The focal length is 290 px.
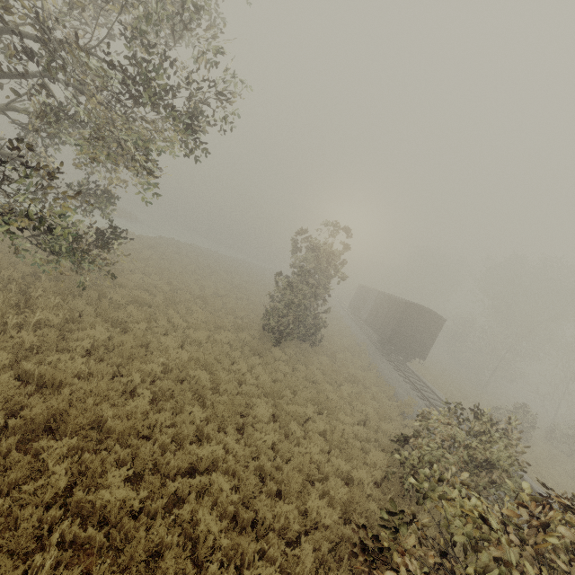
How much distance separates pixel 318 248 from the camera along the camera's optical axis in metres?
15.4

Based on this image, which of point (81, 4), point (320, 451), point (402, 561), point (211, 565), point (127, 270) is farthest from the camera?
point (127, 270)

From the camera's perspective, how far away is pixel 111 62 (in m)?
5.22

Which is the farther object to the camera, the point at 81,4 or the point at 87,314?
the point at 87,314

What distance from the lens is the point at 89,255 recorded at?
9680 millimetres

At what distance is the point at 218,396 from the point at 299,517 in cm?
417

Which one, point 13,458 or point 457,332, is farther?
point 457,332

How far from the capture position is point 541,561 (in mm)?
3826

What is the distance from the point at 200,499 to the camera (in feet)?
17.1

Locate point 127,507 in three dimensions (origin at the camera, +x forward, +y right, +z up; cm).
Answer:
(442, -246, -338)

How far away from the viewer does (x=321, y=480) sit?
738cm

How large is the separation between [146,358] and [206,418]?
2.80 m

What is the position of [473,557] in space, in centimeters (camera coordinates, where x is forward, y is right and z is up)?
(659, 428, -619)

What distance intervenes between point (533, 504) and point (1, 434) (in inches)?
340

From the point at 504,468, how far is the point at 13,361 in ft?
39.6

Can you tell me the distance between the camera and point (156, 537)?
13.8 feet

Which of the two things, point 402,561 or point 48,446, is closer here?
point 402,561

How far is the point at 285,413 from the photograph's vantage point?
9125mm

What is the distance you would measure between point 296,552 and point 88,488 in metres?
3.57

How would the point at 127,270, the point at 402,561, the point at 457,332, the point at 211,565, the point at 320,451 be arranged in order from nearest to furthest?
the point at 402,561 → the point at 211,565 → the point at 320,451 → the point at 127,270 → the point at 457,332

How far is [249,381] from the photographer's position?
1000 cm
